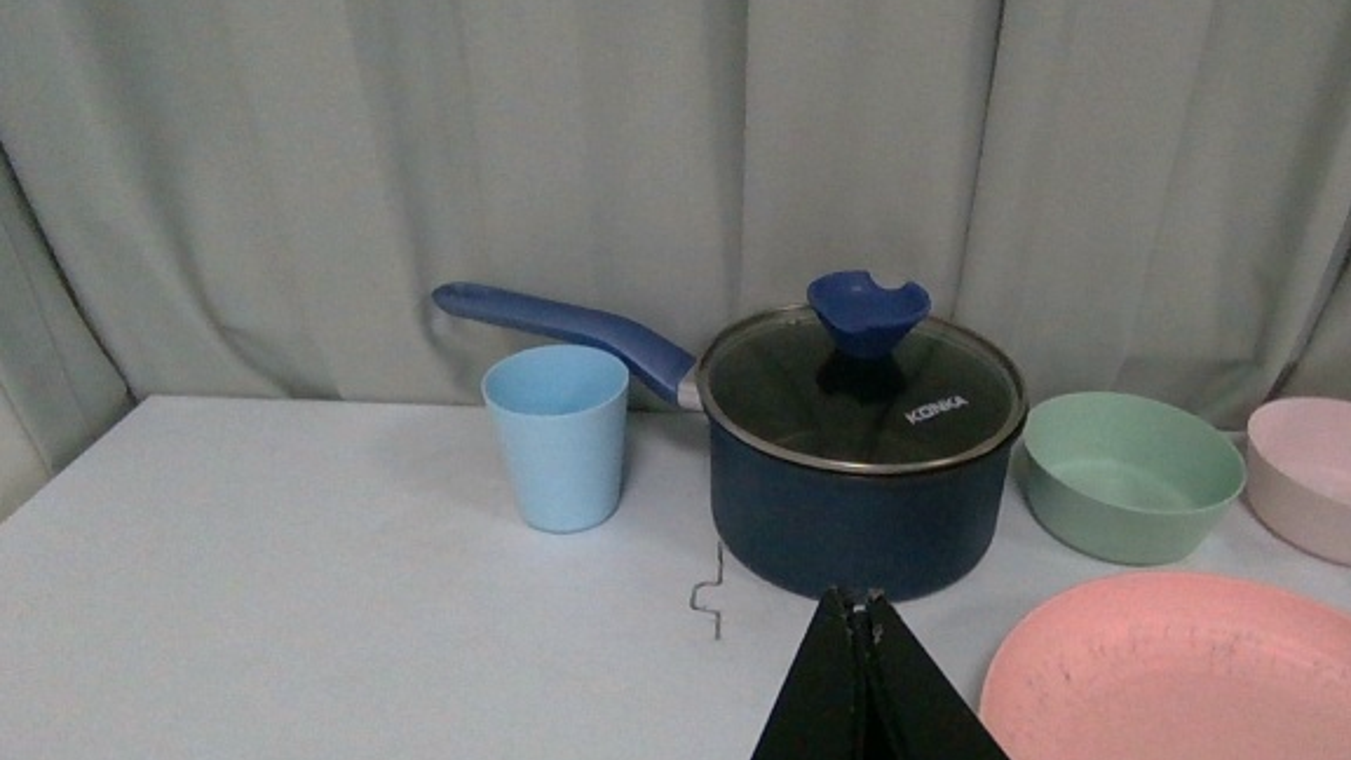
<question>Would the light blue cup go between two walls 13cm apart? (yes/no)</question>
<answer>Yes</answer>
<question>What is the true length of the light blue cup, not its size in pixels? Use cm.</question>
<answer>~10.3cm</answer>
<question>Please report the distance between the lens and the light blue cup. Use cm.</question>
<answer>~48.9cm</answer>
